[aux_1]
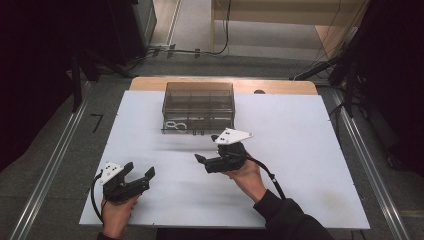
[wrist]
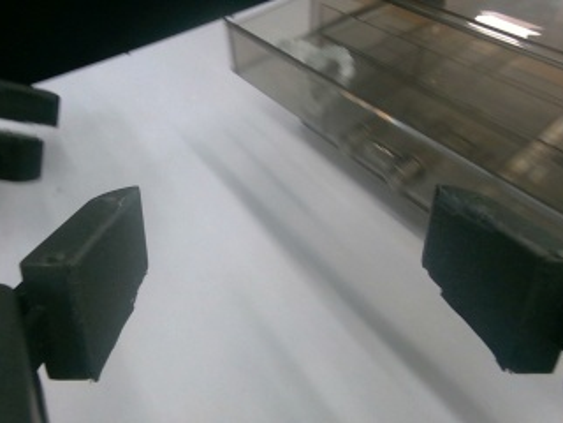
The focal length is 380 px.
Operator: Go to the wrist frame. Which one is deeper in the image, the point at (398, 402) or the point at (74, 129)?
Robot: the point at (74, 129)
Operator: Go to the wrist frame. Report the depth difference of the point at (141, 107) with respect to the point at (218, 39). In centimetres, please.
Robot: -8.0 centimeters
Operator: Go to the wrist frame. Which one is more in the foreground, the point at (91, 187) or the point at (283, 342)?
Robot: the point at (283, 342)
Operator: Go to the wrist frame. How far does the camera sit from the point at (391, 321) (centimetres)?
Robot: 19.9 centimeters
